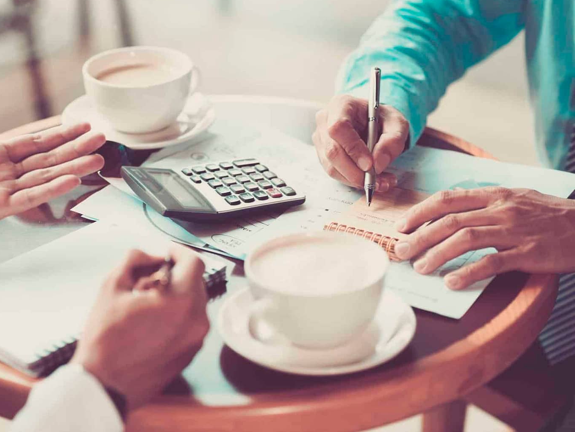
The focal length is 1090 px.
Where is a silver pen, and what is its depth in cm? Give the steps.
Pixel: (373, 131)
Edge pixels: (369, 205), (376, 68)
Span in the image = √((376 − 369)² + (205 − 68)²) = 137 px
Physical span ≈ 13.2 cm
Depth = focal length × physical span ÷ span in the image = 1090 × 13.2 ÷ 137 = 105.0 cm
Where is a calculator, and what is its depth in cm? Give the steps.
Pixel: (212, 190)
Edge pixels: (130, 187), (304, 195)
Span in the image = √((304 − 130)² + (195 − 187)²) = 174 px
Physical span ≈ 16.6 cm
Depth = focal length × physical span ÷ span in the image = 1090 × 16.6 ÷ 174 = 104.0 cm
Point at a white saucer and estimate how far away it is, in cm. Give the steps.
Pixel: (318, 360)
Edge pixels: (223, 339), (410, 339)
Span in the image = 410 − 223 = 187 px
Physical span ≈ 14.1 cm
Depth = focal length × physical span ÷ span in the image = 1090 × 14.1 ÷ 187 = 82.2 cm
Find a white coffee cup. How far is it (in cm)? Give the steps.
Pixel: (315, 287)
Edge pixels: (255, 297), (384, 276)
Span in the image = √((384 − 255)² + (297 − 276)²) = 131 px
Physical span ≈ 9.6 cm
Depth = focal length × physical span ÷ span in the image = 1090 × 9.6 ÷ 131 = 79.9 cm
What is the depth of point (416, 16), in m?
1.29
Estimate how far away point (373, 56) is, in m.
1.24
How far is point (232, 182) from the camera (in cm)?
105.0
